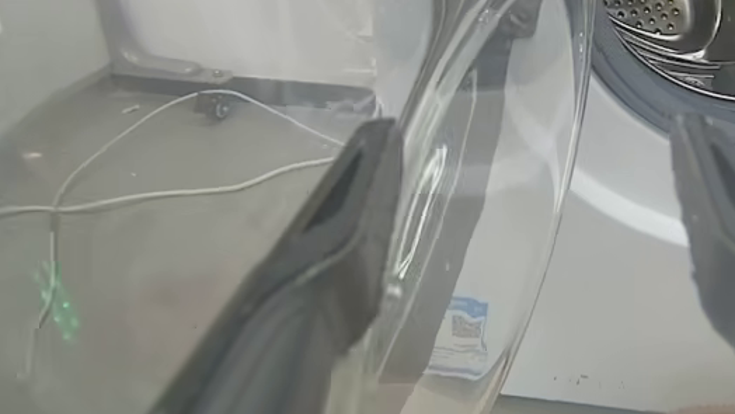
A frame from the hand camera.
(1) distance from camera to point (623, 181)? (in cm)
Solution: It's 53.4 cm away.
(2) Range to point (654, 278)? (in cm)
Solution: It's 56.1 cm away.
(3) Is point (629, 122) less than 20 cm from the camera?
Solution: Nope
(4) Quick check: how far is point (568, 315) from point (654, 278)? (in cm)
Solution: Around 8.8 cm.
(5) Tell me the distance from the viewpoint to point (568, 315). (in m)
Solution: It's 0.615 m away.
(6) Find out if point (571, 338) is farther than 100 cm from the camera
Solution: Nope
